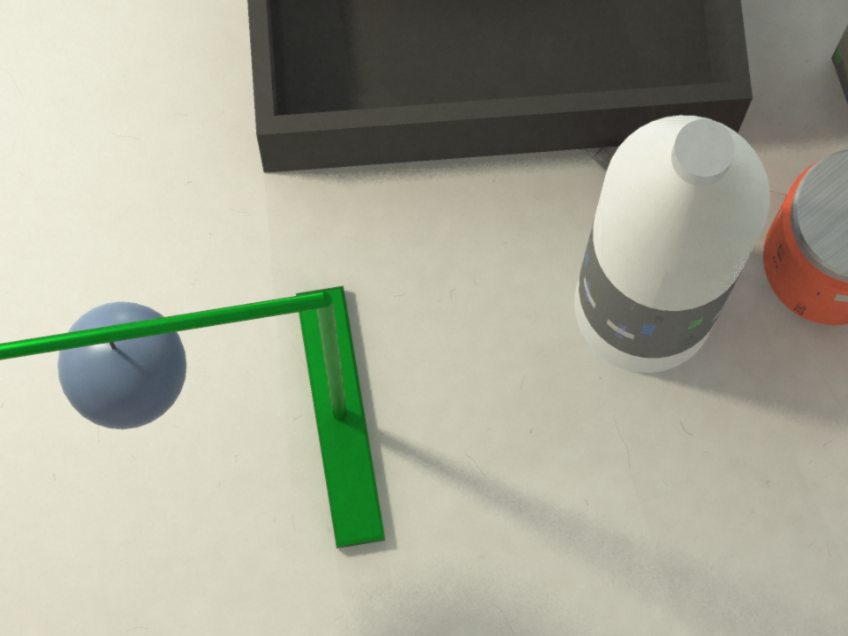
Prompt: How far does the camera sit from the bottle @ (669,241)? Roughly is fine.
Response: 1.2 m

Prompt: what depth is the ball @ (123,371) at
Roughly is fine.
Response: 1.2 m

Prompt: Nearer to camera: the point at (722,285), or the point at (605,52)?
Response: the point at (722,285)

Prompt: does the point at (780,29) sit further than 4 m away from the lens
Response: no

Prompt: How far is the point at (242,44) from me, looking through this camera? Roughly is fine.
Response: 1.5 m

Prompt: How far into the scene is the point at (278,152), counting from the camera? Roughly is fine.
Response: 1.5 m

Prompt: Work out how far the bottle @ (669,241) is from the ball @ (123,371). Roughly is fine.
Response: 0.3 m

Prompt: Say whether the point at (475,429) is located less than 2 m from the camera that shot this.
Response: yes

